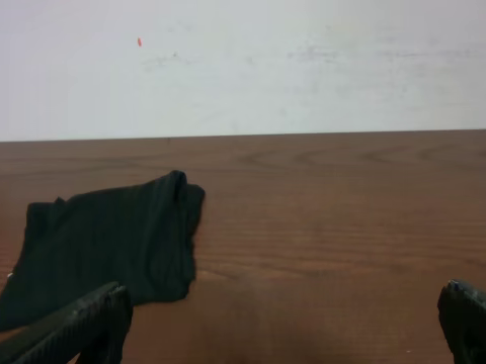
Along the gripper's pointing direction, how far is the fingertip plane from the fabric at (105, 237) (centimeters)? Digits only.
20.1
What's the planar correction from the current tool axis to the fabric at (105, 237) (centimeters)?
18.3 to the left; 12.3 down
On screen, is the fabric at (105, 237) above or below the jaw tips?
above
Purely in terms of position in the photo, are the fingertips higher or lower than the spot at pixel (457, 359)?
higher
